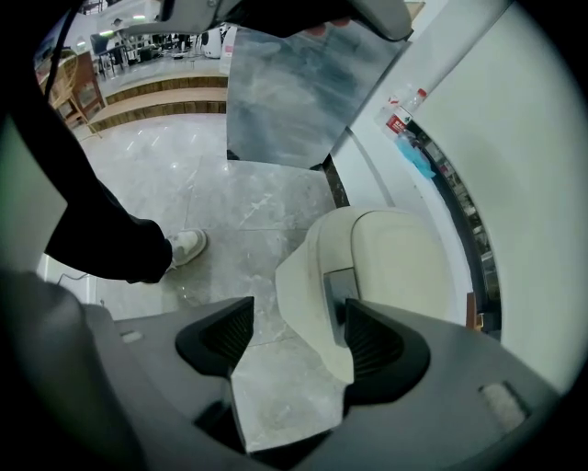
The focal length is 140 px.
Question: Which is further off, the surface at [222, 292] or the surface at [266, 176]? Use a full sentence.
Answer: For the surface at [222, 292] versus the surface at [266, 176], the deeper object is the surface at [266, 176].

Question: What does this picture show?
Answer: It shows a wide-angle view from a gripper above a cream lidded container indoors, with someone's leg nearby.

Question: Estimate how far the surface at [222, 292] lies from the shoe at [188, 244] in the physical scene. Use millimeters. Use a full sentence.
Answer: The straight-line distance between the shoe at [188, 244] and the surface at [222, 292] is 183 mm.

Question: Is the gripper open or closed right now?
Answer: The gripper is open.

Question: Checking: how far is the surface at [198, 127] from my camera right now (millimeters)? Use a full sentence.
Answer: The picture puts the surface at [198, 127] at a depth of 644 mm.

Question: Has the shoe at [188, 244] got more than 190 mm of space between it and the camera? Yes or no?
Answer: Yes

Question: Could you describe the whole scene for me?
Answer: A gripper is held over a pale cream container with a rounded lid, standing on a shiny grey tiled floor. A person in black trousers and a light shoe is on the left, and a bottle with a red label rests on a white surface on the right. Curved wooden-edged steps and a cluttered room are visible in the background.

